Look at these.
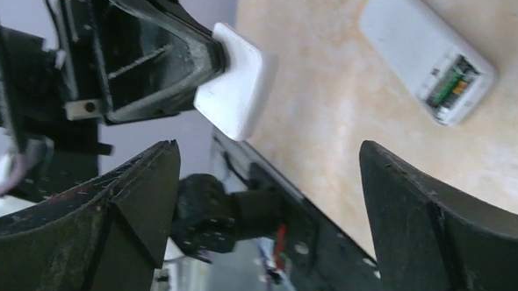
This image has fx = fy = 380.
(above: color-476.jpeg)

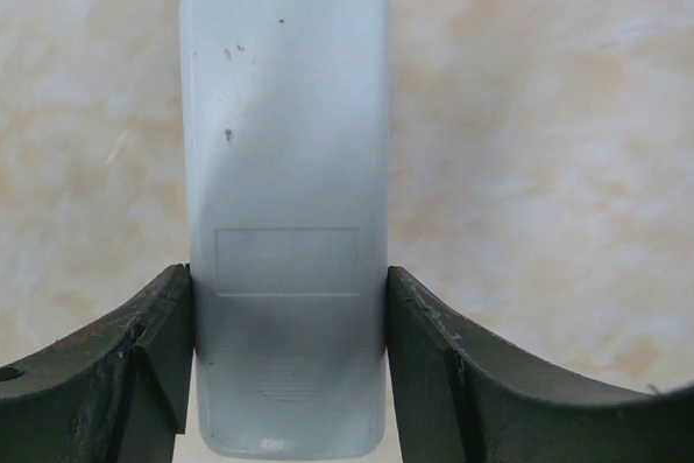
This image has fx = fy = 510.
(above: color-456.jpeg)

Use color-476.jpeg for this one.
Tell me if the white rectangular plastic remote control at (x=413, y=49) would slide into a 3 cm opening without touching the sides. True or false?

false

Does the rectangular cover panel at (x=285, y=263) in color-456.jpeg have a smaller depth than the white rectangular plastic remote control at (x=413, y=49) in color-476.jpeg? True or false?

true

